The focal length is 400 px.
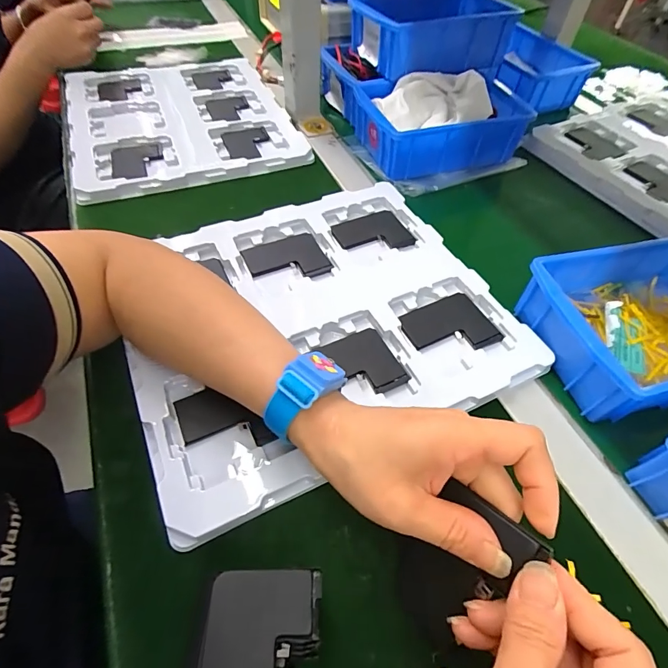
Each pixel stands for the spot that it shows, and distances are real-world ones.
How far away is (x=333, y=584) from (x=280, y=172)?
1.468 ft

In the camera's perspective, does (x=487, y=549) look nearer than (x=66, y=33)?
Yes

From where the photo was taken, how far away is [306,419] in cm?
22.4

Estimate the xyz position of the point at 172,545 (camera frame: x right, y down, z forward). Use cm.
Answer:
(-10.0, 13.1, 24.5)

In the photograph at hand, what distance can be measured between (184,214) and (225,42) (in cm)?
50.0

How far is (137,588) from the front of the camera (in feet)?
0.768

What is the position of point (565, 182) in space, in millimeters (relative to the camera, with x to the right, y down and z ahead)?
(305, -200, 522)

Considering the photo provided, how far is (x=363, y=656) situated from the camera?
223mm

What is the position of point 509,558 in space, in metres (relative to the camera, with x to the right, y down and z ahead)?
(0.080, 0.102, 0.179)

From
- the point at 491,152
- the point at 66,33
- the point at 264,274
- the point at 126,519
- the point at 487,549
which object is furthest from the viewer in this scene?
the point at 66,33

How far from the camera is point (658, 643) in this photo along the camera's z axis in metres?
0.234

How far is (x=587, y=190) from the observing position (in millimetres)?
503

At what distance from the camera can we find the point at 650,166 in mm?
527

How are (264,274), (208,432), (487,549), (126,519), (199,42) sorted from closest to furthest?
(487,549) < (126,519) < (208,432) < (264,274) < (199,42)

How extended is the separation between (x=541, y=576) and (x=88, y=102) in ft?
2.324

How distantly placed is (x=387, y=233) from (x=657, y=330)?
264mm

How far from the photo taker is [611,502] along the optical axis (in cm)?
28.2

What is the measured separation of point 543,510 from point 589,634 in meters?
0.046

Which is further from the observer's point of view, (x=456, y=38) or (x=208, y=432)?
(x=456, y=38)

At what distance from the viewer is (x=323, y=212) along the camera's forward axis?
1.436ft

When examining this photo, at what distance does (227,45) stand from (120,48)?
0.188m

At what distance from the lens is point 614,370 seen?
0.273 metres

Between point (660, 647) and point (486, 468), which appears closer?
point (486, 468)
